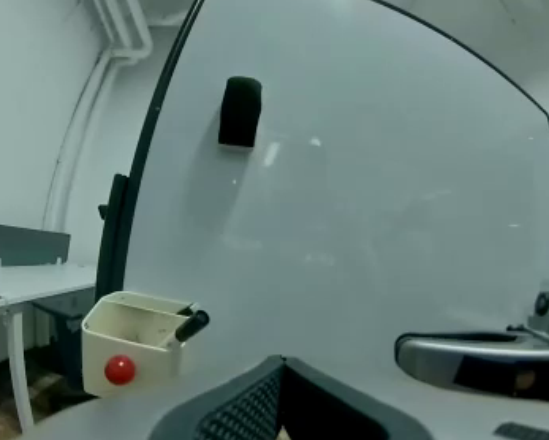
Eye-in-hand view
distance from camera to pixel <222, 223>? 33.6 cm
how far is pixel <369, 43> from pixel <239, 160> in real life 38.2 cm
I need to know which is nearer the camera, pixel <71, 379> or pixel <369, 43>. pixel <369, 43>
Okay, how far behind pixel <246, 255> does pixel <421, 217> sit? 5.1 cm
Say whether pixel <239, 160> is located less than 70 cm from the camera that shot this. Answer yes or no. yes
